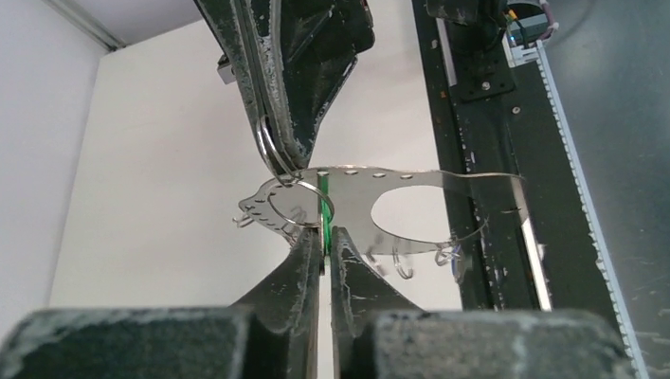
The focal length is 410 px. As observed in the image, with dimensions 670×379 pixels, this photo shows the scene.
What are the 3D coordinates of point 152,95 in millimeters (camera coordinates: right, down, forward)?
(-370, -191, 815)

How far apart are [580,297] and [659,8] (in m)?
0.387

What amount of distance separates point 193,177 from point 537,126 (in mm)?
537

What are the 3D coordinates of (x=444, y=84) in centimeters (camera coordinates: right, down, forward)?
(16.4, -15.6, 60.7)

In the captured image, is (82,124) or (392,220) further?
(82,124)

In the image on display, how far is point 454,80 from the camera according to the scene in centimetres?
58.9

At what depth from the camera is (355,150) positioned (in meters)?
0.606

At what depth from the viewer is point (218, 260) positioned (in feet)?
2.049

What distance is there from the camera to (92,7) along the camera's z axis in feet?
2.821

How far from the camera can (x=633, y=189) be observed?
0.460m

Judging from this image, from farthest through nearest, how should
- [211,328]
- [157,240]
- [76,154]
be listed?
1. [76,154]
2. [157,240]
3. [211,328]

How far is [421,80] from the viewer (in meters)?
0.611

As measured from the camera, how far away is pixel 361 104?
2.068 feet

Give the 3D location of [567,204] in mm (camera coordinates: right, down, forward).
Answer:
(272, 17, 478)

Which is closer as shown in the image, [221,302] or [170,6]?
[221,302]

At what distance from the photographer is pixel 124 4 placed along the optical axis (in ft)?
2.830

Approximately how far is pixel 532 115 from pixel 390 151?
18.9 cm

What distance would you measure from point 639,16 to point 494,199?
0.306 metres

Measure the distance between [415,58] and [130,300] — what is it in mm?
598

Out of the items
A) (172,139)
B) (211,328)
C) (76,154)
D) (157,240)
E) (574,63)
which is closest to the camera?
(211,328)

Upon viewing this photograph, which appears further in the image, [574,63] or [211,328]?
[574,63]

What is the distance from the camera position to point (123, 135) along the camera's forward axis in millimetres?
802

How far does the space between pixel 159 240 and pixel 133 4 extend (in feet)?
1.766
